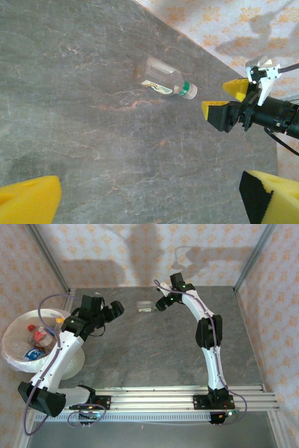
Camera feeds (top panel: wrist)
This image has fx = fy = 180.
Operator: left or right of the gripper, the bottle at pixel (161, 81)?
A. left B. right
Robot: B
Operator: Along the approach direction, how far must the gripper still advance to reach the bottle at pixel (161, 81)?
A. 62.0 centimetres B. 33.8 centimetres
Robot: B
